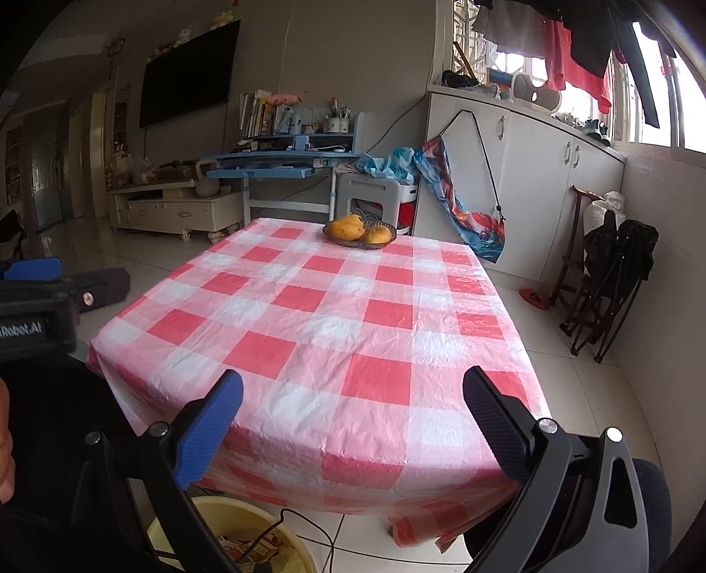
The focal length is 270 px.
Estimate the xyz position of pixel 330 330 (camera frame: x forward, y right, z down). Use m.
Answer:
(0.287, -0.024, 0.037)

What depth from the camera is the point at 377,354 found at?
0.258 metres

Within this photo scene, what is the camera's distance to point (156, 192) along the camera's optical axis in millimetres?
1557

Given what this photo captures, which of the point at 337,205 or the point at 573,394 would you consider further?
the point at 337,205

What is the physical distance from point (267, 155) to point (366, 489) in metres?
1.282

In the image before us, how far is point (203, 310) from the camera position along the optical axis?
0.291 m

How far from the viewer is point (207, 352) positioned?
9.14 inches

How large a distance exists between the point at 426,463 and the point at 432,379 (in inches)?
3.34

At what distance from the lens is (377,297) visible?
14.00 inches

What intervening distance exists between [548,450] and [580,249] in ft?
5.226

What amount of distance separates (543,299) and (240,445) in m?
1.599

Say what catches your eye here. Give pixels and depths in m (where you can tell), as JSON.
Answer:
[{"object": "table", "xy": [335, 326], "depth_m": 0.293}, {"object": "black cable", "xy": [313, 522]}]

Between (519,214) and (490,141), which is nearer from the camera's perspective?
(490,141)

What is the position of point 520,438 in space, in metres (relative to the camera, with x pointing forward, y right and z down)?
(0.061, 0.049, 0.042)

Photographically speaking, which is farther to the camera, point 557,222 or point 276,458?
point 557,222

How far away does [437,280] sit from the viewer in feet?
1.352

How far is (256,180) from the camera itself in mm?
1598

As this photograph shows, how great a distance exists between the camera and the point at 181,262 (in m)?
1.339
